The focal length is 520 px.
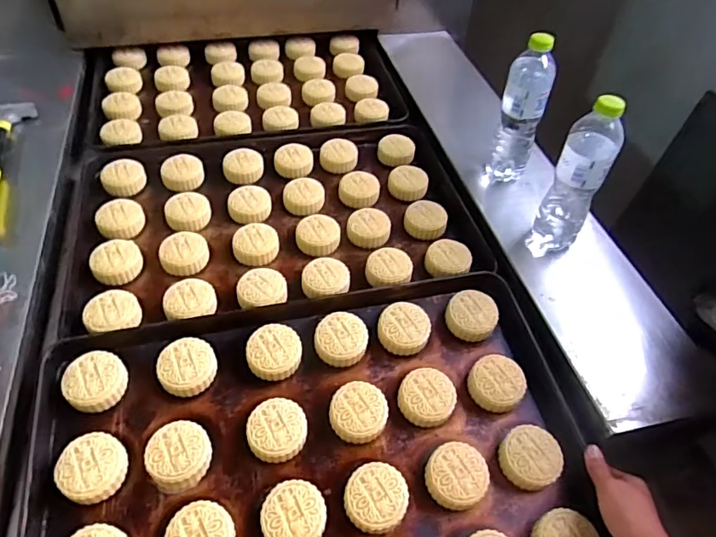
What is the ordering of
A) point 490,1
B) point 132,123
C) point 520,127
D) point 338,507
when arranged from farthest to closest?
point 490,1, point 132,123, point 520,127, point 338,507

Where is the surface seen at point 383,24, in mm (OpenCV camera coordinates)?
(56, -545, 1163)

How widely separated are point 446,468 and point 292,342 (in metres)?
0.23

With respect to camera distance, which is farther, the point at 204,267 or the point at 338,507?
the point at 204,267

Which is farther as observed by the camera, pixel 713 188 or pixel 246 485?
pixel 713 188

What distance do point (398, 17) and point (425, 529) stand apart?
1.04 m

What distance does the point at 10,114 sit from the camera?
913 millimetres

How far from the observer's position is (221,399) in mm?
626

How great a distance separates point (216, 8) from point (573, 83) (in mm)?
1079

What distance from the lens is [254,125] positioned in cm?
101.4

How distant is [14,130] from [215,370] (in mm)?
619

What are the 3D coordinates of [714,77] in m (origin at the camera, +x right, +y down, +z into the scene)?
(0.778, -0.416, 1.137)

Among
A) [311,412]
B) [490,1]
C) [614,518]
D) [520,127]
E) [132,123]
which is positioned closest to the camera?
[614,518]

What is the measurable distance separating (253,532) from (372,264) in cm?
37.2

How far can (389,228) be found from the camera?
81.1 centimetres

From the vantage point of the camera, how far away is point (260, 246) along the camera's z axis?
76.2 cm

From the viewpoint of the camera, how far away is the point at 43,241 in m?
0.75

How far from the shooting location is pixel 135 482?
56.5 cm

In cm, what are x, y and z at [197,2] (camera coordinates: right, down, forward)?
(-33.6, -55.6, 109.1)

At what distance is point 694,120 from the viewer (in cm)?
121.0

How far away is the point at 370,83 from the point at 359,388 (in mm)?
672

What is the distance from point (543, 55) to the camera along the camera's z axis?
0.73 metres

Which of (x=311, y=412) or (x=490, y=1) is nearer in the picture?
(x=311, y=412)
